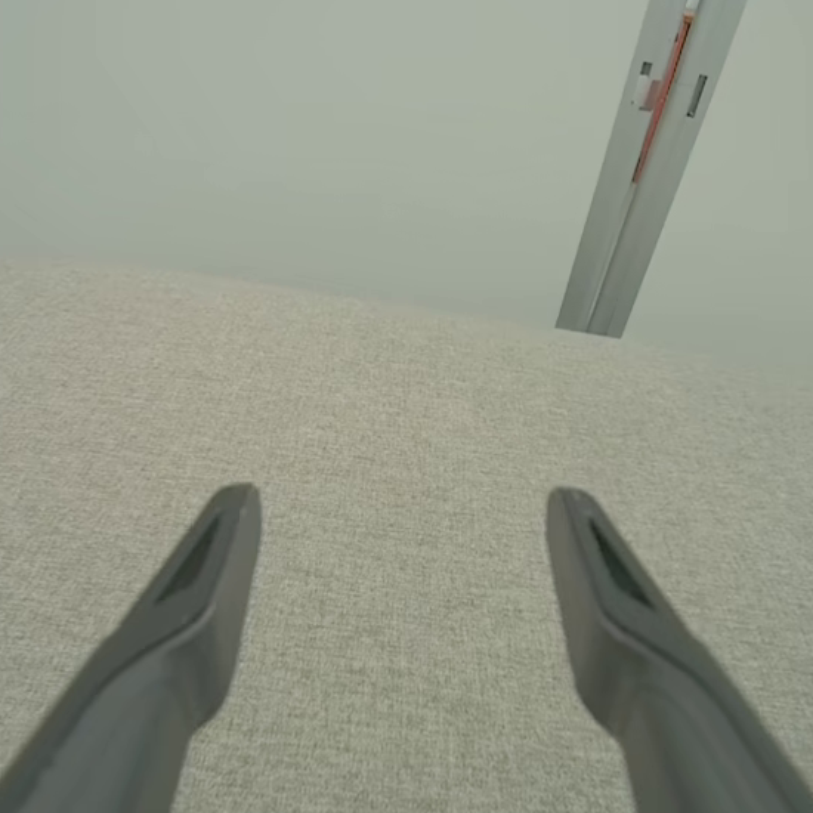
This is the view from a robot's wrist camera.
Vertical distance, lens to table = 189 millimetres
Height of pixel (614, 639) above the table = 127 millimetres
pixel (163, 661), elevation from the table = 122 millimetres
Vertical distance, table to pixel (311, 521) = 0 millimetres
